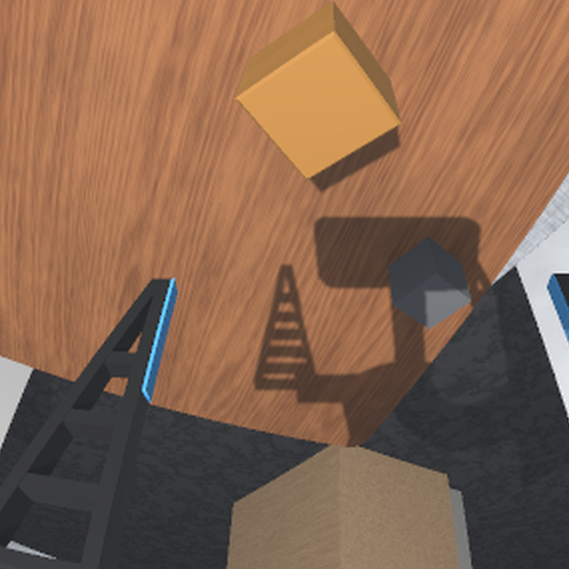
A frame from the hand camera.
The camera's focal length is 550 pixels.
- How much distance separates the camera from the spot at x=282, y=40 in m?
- 0.195 m
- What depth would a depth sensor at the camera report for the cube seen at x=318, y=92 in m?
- 0.177 m
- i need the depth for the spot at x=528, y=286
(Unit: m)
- 0.746 m
